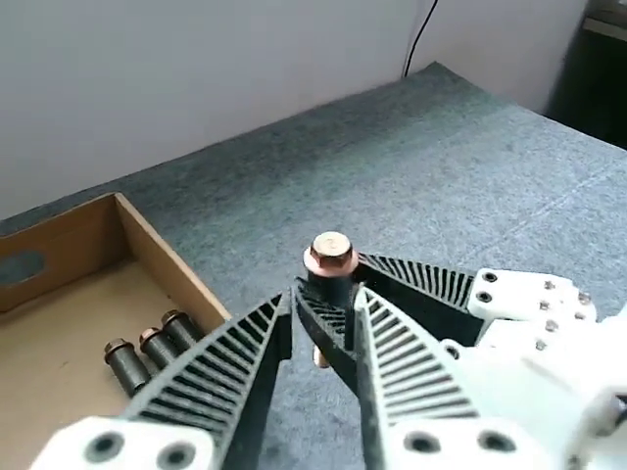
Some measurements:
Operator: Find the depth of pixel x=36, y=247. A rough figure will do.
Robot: I'd say 32 cm.
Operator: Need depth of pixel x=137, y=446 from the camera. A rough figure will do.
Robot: About 7 cm.
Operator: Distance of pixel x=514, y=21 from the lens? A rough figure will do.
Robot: 75 cm, roughly.
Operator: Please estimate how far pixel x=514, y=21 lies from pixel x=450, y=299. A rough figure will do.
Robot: About 76 cm apart.
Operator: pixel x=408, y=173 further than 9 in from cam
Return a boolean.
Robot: True
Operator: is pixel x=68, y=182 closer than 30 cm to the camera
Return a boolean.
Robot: False
